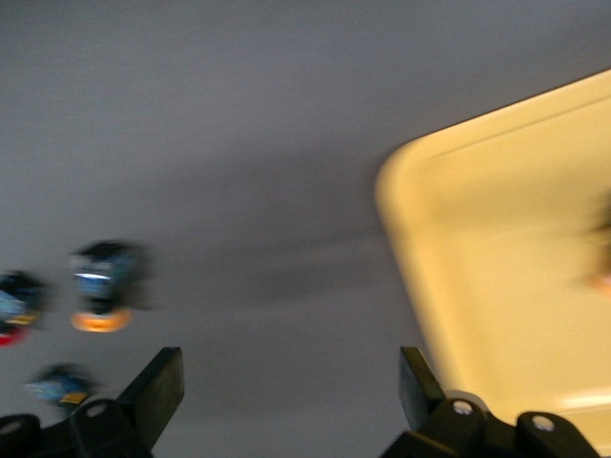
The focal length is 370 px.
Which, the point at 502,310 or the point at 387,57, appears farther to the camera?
the point at 502,310

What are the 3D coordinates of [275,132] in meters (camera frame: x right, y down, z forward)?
(-0.024, -0.073, 0.274)

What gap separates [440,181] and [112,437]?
0.801 ft

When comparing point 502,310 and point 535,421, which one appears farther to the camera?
point 502,310

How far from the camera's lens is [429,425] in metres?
0.096

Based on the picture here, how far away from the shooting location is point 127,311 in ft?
1.246

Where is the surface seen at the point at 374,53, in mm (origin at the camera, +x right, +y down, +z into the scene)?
(44, -116, 241)

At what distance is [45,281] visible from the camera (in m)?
0.379

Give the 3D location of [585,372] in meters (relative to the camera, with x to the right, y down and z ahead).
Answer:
(0.248, 0.127, 0.327)

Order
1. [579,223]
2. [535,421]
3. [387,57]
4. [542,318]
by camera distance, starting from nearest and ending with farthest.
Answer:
[535,421] → [387,57] → [579,223] → [542,318]

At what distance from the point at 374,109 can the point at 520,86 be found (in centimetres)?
9.3

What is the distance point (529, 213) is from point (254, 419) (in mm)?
359

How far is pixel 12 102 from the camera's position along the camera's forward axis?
295mm

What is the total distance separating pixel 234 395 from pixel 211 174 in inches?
10.16

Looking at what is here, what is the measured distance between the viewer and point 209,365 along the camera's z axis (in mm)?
397

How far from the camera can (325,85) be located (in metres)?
0.254

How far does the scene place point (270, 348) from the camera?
1.221 feet

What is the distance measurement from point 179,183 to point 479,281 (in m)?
0.259

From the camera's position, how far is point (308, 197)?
29.3 cm

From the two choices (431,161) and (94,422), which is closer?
(94,422)

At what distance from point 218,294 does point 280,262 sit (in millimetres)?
74

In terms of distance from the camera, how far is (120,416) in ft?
0.335

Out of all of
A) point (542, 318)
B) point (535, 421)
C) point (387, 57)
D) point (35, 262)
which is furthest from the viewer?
point (35, 262)
